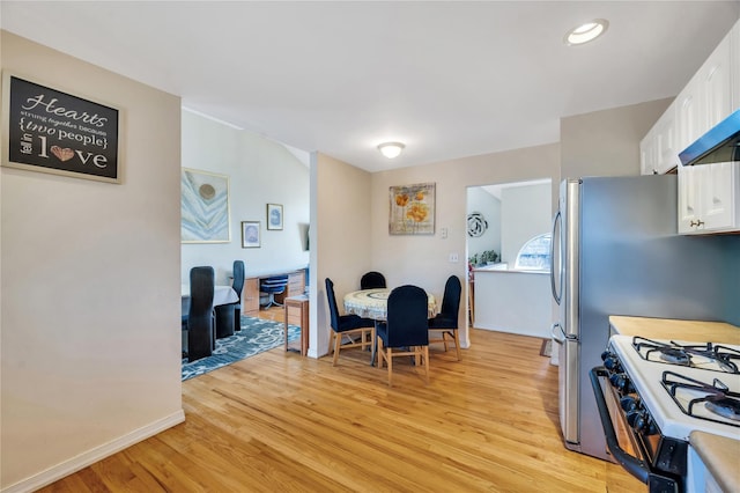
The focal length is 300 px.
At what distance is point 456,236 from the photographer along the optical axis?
4.06 metres

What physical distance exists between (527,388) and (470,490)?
1.52 meters

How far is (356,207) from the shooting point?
4.43 metres

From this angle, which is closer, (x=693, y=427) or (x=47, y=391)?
(x=693, y=427)

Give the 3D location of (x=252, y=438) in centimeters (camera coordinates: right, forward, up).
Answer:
(-84, 213, -137)

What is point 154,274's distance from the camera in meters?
2.17

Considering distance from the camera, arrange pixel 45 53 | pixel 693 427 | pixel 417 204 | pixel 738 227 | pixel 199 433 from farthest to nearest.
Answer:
pixel 417 204, pixel 199 433, pixel 45 53, pixel 738 227, pixel 693 427

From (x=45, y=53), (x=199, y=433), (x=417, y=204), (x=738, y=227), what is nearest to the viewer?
(x=738, y=227)

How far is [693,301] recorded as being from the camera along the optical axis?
68.1 inches

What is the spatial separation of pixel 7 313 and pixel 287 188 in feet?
20.1

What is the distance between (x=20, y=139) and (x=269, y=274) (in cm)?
523

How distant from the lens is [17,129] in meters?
1.63

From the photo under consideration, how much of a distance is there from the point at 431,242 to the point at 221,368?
10.0ft

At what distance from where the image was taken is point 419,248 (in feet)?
14.3

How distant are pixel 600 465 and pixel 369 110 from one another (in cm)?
299

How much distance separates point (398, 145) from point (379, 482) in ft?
9.63

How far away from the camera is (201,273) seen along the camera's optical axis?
347 centimetres

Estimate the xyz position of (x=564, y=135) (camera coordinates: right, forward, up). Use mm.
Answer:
(1765, 2695, 1000)

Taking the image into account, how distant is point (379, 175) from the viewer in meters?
4.70

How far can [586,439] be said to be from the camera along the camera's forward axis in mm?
1932

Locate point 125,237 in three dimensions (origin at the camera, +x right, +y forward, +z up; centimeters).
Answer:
(-167, 203, 6)

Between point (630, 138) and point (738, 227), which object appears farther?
point (630, 138)
